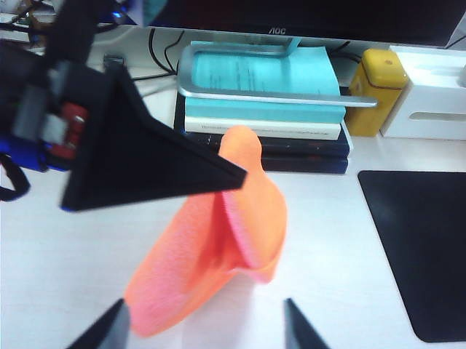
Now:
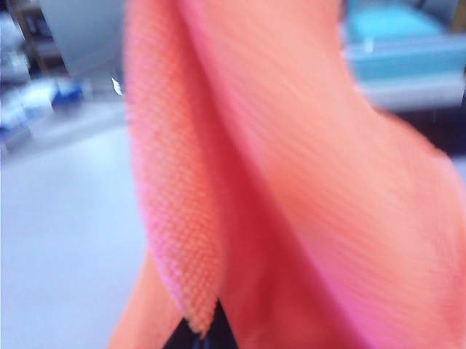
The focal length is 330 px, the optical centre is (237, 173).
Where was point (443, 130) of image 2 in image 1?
[322, 157]
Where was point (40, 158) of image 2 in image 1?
hidden
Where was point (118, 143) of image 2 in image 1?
hidden
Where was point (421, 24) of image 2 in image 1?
[329, 81]
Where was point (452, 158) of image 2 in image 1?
[325, 173]
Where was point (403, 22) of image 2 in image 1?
[319, 76]
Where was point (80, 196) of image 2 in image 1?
hidden
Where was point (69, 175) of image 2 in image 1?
hidden
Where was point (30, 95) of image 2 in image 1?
hidden
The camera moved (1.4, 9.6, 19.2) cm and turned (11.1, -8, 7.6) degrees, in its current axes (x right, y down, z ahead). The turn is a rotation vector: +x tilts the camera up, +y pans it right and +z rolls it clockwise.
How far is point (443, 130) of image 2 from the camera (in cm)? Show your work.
In image 1: (322, 157)
Lens distortion: small
Corrected for the turn = (322, 157) rotated by (-11.1, 8, -7.6) degrees = (375, 207)
Parallax in y = 207 - 130 = 77 px
Pixels from centre = 207 - 173 = 34 px
Depth = (focal length * move down - pixels from centre * move ahead) / parallax = (330 * 9.6 - 34 * 19.2) / 77 = (3168 - 652.8) / 77 = 2515.2 / 77 = 32.7 cm
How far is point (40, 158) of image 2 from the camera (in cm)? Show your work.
In image 1: hidden, so can't triangulate
Depth ~ 41.5 cm
